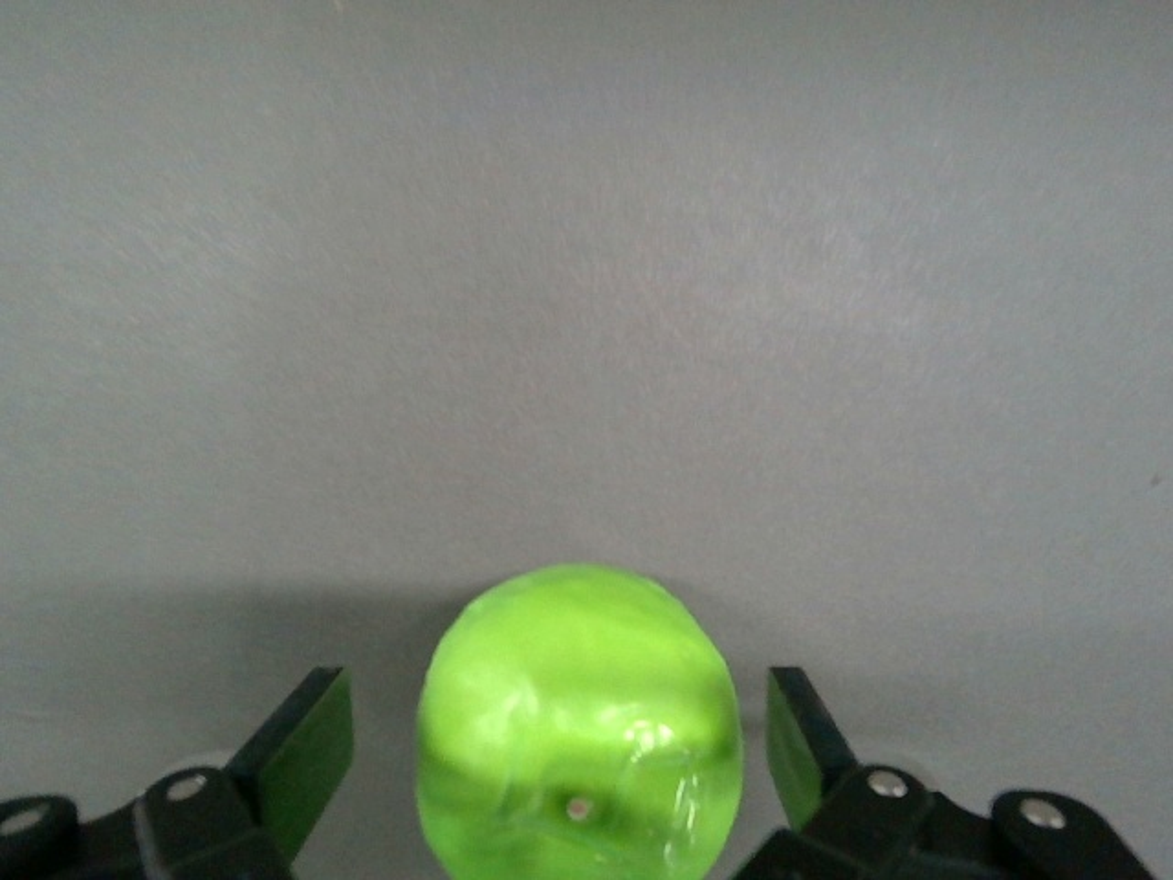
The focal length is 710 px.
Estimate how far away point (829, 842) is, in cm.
8.9
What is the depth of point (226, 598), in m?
0.200
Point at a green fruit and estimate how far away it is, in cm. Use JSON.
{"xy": [580, 732], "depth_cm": 13.3}
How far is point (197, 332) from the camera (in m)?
0.202
